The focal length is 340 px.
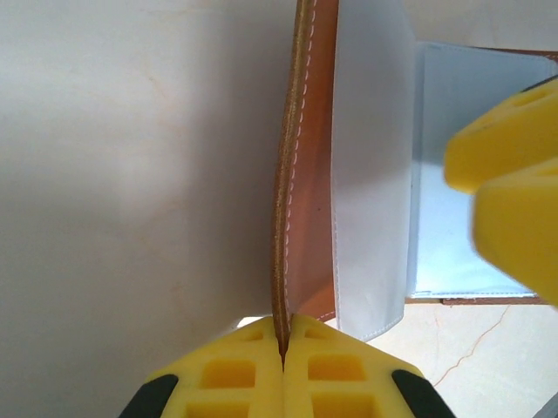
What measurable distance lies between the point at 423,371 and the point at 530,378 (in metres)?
0.12

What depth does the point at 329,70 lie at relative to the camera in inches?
3.36

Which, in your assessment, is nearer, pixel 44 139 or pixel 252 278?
pixel 44 139

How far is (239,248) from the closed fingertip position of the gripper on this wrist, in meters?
0.03

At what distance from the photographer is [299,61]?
8.1 centimetres

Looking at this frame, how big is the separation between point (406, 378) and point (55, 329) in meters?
0.08

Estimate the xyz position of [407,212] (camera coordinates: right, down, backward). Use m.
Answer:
(0.044, 0.002, -0.116)

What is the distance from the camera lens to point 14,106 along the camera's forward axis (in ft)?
0.24

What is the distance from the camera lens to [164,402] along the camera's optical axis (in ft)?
0.18

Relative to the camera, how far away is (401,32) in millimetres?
105

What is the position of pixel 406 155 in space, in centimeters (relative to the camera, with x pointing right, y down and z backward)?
(4.1, -1.7, -11.1)

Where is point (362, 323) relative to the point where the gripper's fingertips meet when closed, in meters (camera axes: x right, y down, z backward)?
(0.023, 0.000, -0.009)

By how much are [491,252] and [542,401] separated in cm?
24.5

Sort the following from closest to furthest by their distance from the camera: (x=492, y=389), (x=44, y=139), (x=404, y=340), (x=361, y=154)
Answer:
1. (x=44, y=139)
2. (x=361, y=154)
3. (x=404, y=340)
4. (x=492, y=389)

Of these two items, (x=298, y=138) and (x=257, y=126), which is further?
(x=257, y=126)

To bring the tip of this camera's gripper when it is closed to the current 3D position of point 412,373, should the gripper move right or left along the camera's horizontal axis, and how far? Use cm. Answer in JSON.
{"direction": "right", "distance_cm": 2.3}

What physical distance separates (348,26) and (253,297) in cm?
8.1

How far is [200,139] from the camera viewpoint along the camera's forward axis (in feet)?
0.31

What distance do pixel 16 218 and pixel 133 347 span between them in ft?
0.14

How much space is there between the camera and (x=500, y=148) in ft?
0.31

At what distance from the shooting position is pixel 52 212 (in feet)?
0.25

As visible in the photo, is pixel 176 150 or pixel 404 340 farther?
pixel 404 340

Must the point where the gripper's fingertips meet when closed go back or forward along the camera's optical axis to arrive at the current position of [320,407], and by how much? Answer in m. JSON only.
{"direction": "back", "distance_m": 0.038}

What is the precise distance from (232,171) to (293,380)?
0.06 m

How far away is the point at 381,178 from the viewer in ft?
0.34

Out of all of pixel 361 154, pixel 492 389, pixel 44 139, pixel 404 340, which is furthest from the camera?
pixel 492 389

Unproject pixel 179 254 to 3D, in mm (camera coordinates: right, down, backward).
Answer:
(-27, 13, -93)
